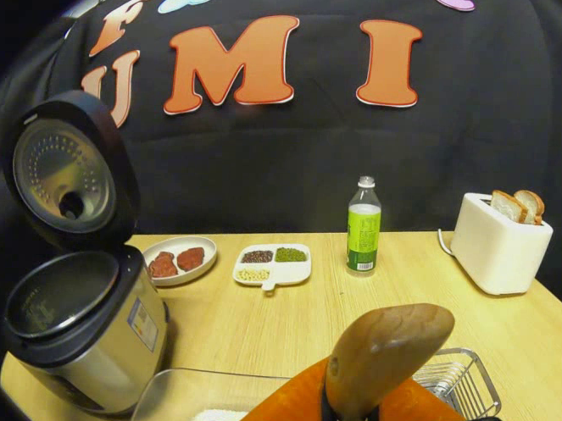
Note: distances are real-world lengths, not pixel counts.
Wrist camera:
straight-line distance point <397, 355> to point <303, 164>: 65.3 cm
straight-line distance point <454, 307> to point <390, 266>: 17.9 cm
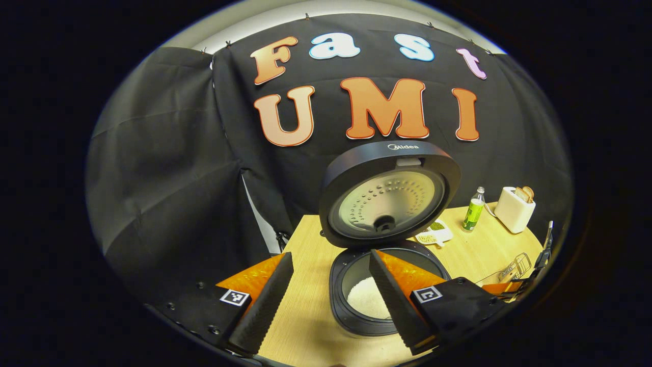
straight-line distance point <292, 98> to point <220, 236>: 83.9 cm
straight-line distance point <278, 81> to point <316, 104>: 25.5 cm
